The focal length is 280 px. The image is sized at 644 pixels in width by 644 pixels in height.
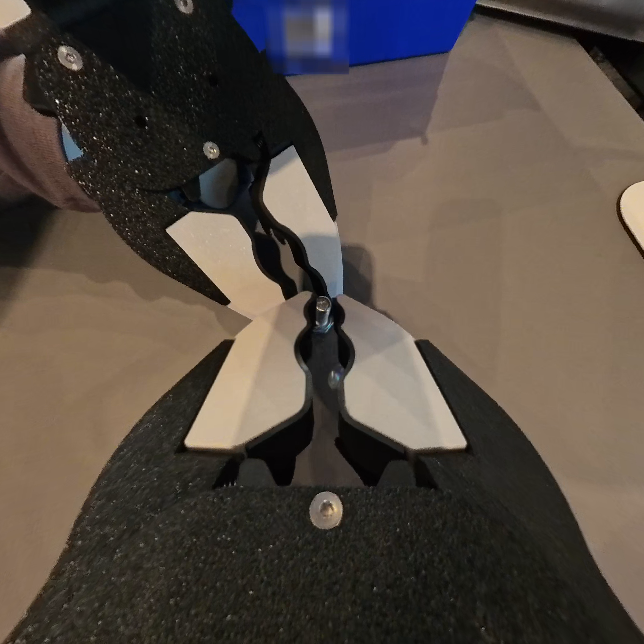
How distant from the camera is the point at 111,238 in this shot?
0.629 feet

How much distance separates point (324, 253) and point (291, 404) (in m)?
0.095

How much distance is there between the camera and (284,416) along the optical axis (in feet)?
0.229

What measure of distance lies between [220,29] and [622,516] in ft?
1.006

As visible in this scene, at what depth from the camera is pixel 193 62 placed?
3.85 inches

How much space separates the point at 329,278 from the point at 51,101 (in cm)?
11.9

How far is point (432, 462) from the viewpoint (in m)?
0.060

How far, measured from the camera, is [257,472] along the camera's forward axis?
0.058 meters

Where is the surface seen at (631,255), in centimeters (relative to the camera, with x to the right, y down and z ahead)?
(22.9, -4.9, 20.2)

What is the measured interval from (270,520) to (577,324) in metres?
0.233

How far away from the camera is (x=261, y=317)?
4.19 inches

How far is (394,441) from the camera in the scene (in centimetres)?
6.4

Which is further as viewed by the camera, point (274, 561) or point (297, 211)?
point (297, 211)

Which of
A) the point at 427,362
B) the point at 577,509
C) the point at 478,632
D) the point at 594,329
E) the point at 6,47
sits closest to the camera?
the point at 478,632

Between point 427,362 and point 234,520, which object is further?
point 427,362

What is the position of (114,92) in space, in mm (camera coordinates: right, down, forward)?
(-68, -75, 91)

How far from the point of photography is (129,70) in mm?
91

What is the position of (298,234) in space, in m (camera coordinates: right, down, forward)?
(-0.011, -0.043, 0.138)

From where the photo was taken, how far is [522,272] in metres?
0.196

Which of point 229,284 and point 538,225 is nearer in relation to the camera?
point 229,284

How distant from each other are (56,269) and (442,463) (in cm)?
24.4

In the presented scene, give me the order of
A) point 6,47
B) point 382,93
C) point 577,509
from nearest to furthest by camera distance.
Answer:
point 6,47, point 577,509, point 382,93

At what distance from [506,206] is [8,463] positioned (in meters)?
0.356
